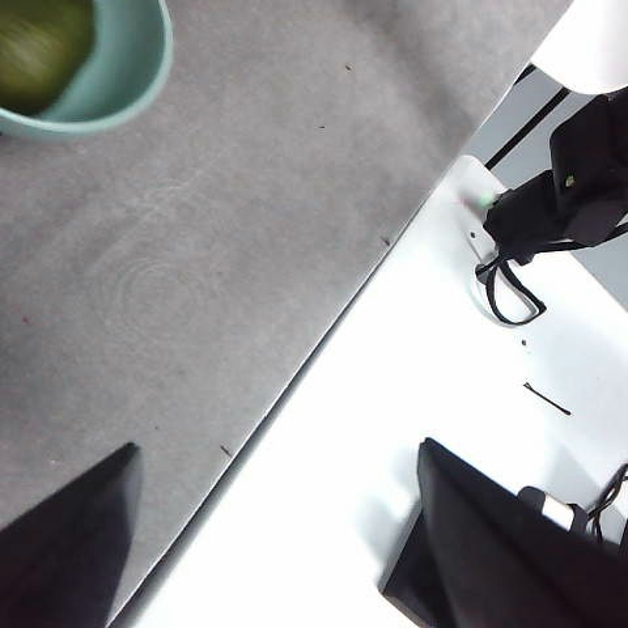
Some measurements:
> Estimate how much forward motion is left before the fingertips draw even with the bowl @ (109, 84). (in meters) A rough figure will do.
approximately 0.28 meters
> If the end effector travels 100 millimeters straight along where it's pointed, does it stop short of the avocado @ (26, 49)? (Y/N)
Y
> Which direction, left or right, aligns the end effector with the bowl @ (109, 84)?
left
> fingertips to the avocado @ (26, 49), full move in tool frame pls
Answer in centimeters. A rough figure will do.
left 14 centimeters, up 9 centimeters and forward 24 centimeters
